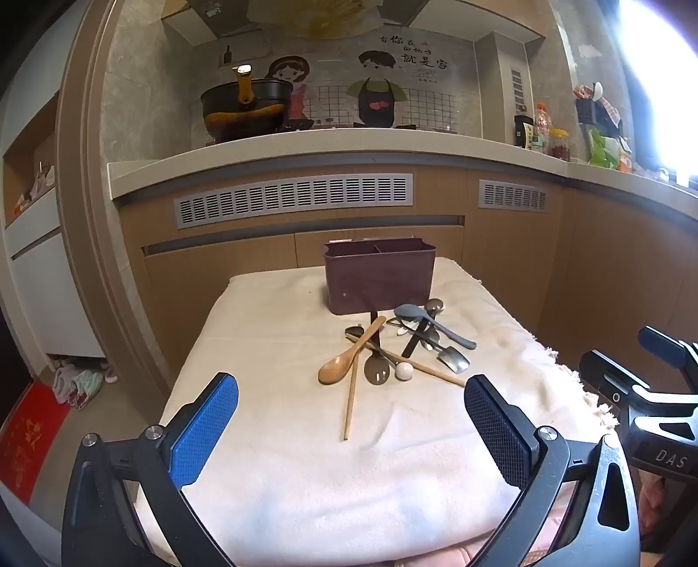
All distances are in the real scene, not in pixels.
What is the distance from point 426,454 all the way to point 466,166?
65.0cm

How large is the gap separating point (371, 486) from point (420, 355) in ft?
0.651

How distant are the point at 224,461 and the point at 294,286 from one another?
397 mm

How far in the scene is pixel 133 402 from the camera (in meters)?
0.645

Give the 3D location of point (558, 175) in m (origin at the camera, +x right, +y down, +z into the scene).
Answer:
(0.665, -0.382, 0.601)

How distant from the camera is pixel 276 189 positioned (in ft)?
1.868

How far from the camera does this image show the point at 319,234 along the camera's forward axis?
24.89 inches

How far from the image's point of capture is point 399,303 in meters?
0.463

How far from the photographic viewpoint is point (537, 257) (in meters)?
0.733

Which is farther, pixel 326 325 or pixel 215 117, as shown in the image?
pixel 215 117

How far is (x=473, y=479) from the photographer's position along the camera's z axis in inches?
7.13

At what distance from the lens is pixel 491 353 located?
13.31 inches

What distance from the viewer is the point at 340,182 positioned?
22.87 inches

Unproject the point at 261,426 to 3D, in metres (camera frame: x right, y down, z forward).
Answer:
(-0.094, 0.140, 0.252)

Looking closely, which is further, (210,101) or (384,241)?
(210,101)

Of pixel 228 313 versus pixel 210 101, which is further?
pixel 210 101

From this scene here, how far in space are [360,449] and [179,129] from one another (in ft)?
4.062

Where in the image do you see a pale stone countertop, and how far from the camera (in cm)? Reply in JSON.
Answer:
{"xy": [332, 146], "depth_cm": 52.0}
